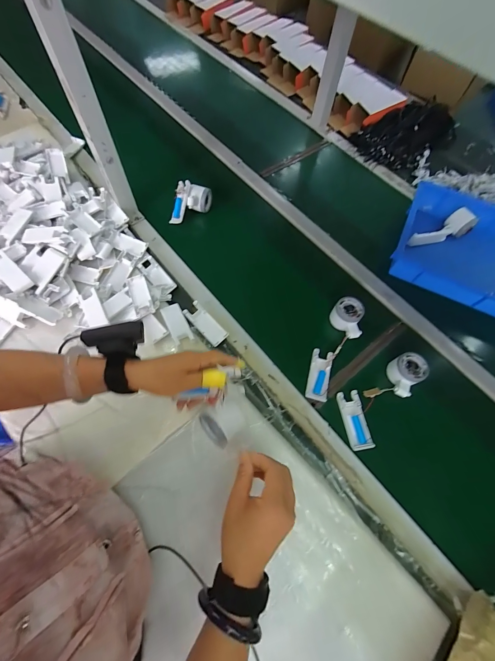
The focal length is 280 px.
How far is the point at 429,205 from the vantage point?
75.4cm

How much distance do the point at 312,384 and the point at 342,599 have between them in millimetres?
328

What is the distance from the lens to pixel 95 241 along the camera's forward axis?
626 mm

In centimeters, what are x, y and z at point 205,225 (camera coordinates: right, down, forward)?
(-11.4, -28.3, 76.5)

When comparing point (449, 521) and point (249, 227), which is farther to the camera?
point (249, 227)

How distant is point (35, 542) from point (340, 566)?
16.87 inches

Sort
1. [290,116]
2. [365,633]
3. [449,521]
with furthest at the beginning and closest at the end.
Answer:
[290,116]
[449,521]
[365,633]

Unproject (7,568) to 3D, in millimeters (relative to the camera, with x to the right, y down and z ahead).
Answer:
(-175, 173, 206)

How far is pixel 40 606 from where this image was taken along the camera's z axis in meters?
0.213

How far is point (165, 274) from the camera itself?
25.10 inches

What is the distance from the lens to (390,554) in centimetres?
44.6

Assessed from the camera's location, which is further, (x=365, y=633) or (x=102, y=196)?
(x=102, y=196)

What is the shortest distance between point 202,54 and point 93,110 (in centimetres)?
99.7

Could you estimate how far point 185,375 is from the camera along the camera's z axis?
35.5 cm

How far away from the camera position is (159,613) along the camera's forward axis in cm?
40.0

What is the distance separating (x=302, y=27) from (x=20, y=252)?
4.287 ft

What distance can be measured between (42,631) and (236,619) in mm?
160

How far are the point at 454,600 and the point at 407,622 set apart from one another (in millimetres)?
81

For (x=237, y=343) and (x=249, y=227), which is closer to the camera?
(x=237, y=343)

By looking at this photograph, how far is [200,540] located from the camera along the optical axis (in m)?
0.448

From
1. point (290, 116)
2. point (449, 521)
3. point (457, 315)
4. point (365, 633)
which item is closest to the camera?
point (365, 633)

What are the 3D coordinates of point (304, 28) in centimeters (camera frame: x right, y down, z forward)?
(21.7, -115.7, 108.4)

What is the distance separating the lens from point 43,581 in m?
0.223
